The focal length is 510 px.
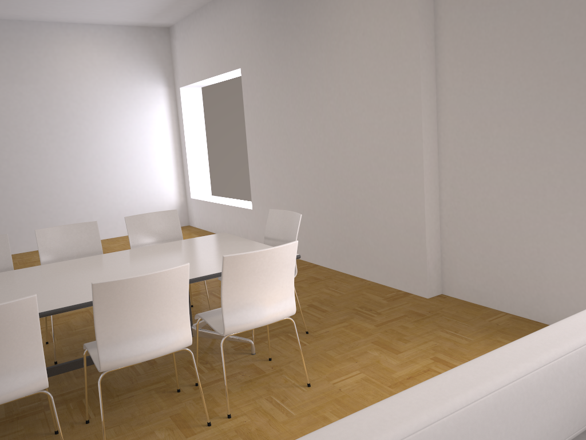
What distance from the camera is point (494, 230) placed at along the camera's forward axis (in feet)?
13.3

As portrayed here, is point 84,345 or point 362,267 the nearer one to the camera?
point 84,345

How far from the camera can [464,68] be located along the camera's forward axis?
407cm

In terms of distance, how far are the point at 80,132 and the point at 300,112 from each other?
4.26 meters

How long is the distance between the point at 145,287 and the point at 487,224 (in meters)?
2.83

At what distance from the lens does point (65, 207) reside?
818 cm

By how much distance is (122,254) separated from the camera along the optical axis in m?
3.86

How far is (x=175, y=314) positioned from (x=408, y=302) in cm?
246

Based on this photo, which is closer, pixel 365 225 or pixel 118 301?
pixel 118 301

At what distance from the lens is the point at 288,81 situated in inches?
233

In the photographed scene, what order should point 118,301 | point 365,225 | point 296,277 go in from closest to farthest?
point 118,301 < point 365,225 < point 296,277

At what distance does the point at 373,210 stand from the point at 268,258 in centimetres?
238

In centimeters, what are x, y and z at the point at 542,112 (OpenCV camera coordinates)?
(176, -69, 358)

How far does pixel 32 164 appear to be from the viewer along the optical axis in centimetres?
787

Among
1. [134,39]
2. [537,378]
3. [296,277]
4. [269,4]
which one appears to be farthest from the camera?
[134,39]

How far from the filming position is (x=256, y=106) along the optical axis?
664 cm

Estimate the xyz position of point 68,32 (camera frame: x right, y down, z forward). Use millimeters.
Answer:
(-3527, -2783, 7987)

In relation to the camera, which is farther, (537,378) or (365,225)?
(365,225)

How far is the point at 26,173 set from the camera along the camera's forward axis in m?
7.84

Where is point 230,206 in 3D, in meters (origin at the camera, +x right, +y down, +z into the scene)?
(-0.96, -0.04, 7.74)

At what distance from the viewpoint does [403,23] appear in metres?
4.32

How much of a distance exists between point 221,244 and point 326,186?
195 cm

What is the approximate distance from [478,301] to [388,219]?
1.09 m
